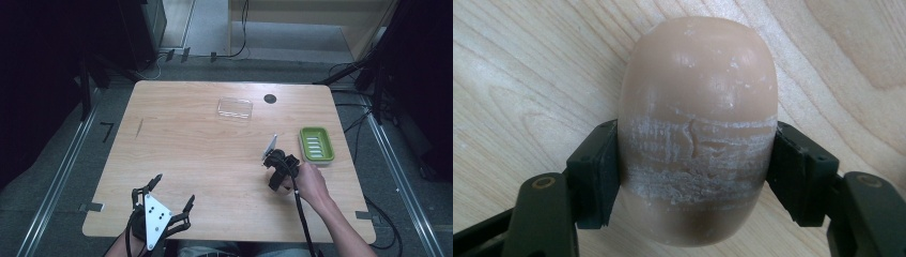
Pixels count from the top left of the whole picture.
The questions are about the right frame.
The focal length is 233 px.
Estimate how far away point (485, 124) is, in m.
0.098
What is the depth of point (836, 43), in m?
0.094
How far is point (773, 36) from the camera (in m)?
0.092
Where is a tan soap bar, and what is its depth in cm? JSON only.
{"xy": [699, 129], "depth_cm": 6.5}
